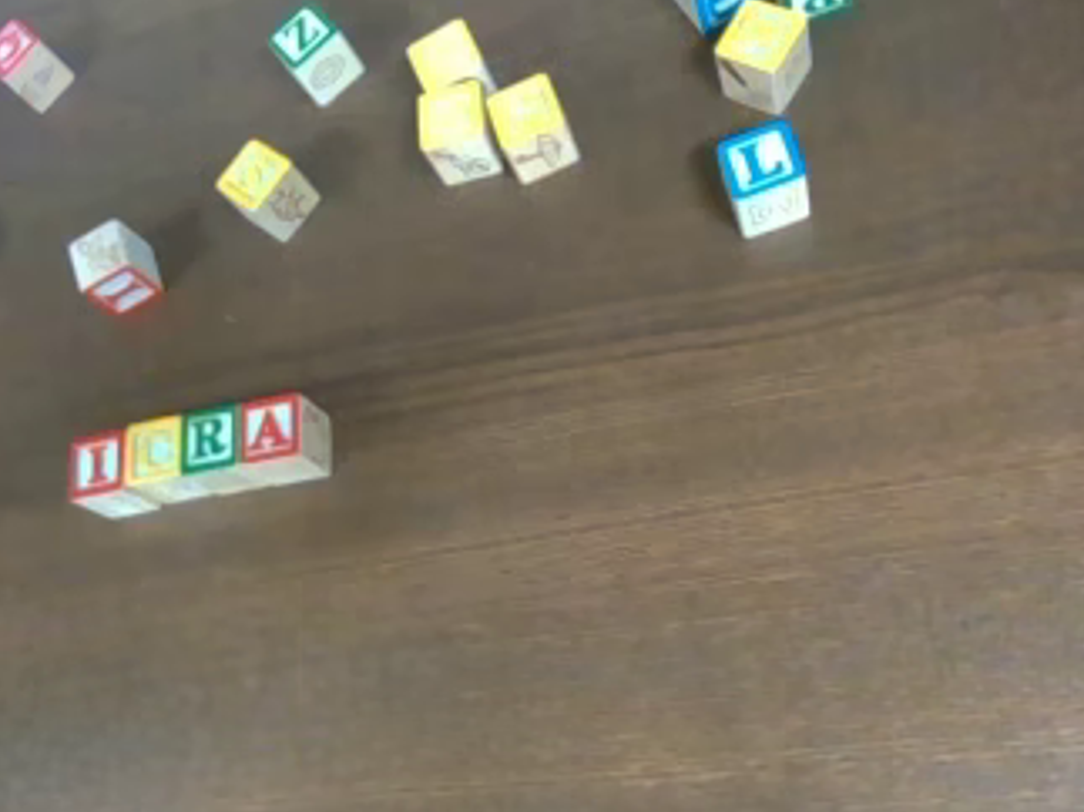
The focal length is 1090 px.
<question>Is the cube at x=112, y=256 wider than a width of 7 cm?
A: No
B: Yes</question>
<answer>A</answer>
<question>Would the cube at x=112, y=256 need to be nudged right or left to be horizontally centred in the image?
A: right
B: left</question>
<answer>A</answer>
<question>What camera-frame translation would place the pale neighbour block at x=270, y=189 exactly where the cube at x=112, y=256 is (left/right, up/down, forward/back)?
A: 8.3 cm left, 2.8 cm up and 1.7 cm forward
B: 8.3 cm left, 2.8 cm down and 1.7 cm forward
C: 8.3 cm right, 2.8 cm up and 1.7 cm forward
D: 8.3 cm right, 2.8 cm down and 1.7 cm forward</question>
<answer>B</answer>
